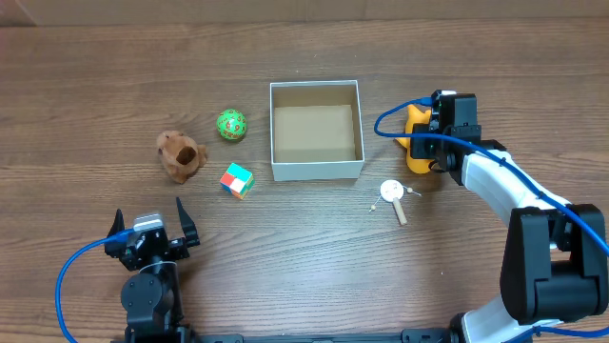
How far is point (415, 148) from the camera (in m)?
0.840
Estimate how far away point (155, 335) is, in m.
0.658
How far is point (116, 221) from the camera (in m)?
0.724
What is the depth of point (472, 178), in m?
0.630
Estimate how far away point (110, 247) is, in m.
0.684
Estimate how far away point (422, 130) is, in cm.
83.3
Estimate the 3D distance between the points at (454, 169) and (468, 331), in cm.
24.9
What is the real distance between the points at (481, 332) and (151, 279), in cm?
47.7
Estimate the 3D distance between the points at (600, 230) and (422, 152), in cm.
40.4
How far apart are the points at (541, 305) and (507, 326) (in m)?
0.107
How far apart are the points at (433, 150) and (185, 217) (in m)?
0.454
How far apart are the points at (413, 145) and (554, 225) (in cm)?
37.2
